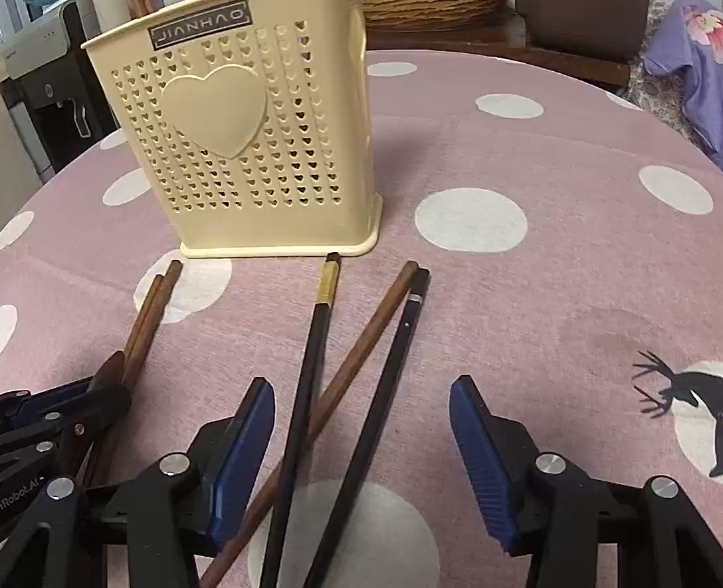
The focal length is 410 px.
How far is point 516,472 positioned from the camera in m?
0.079

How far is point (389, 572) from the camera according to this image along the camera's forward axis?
0.399ft

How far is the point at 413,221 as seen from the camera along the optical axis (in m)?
0.251

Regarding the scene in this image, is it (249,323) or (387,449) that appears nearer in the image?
(387,449)

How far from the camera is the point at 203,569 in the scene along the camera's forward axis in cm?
12.5

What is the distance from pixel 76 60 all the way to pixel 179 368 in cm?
75.1

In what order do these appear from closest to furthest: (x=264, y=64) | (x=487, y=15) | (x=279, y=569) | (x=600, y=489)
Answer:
1. (x=600, y=489)
2. (x=279, y=569)
3. (x=264, y=64)
4. (x=487, y=15)

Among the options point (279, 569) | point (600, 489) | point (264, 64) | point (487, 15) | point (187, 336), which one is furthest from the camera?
point (487, 15)

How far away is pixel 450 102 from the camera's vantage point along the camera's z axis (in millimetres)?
379

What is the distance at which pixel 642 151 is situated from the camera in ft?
0.943

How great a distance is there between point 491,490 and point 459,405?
0.115ft

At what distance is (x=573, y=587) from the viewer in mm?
47

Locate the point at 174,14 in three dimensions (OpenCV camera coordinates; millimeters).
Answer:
(-83, -122, 135)

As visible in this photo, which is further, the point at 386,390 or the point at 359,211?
the point at 359,211

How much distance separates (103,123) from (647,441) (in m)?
0.945

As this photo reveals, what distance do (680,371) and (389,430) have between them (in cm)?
14.6

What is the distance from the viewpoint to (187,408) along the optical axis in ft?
0.586

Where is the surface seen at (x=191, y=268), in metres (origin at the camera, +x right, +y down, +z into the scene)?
(-0.110, -0.016, 0.248)

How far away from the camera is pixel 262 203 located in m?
0.221

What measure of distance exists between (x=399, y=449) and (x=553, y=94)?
1.351ft

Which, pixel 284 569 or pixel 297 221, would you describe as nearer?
pixel 284 569

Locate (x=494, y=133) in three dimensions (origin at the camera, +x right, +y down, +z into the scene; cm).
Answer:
(11.5, -13.8, 32.2)

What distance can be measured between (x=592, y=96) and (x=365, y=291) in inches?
14.90
